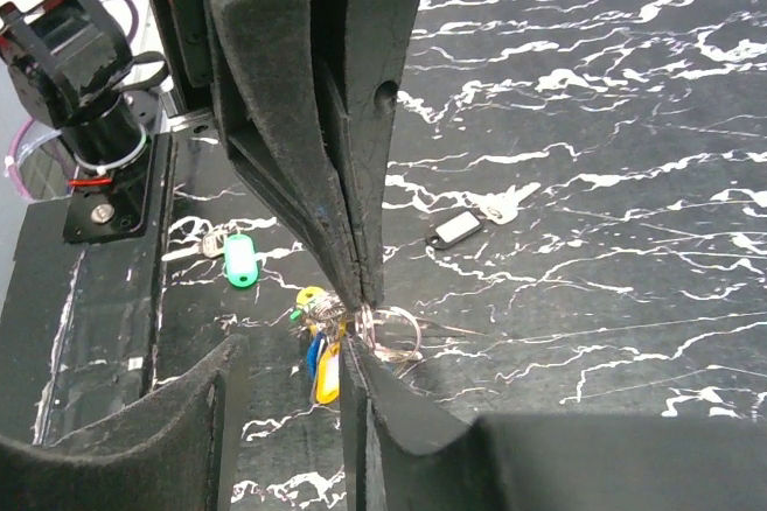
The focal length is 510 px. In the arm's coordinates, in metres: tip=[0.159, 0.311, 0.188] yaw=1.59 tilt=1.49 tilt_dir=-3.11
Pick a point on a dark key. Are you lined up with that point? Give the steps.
Dark key: at (458, 228)
Going straight down, the gripper lands at: (337, 489)
Error right in the image: about 0.097 m
Error up in the image: about 0.178 m
Image right, in the arm's axes = (cos(yaw), sin(yaw)) = (cos(1.59), sin(1.59)) = (-0.019, 1.000)
Image up, in the arm's axes = (-sin(yaw), cos(yaw)) = (-1.000, -0.019)
Move = error right * image right + error up * image up = 0.097 * (-0.019, 1.000) + 0.178 * (-1.000, -0.019) = (-0.180, 0.094) m
Target = tip + move = (0.159, 0.311) + (-0.180, 0.094) = (-0.021, 0.405) m
Length of the move = sqrt((-0.180)^2 + 0.094^2) = 0.203 m
Lined up (within 0.02 m)? 0.203 >= 0.02, so no
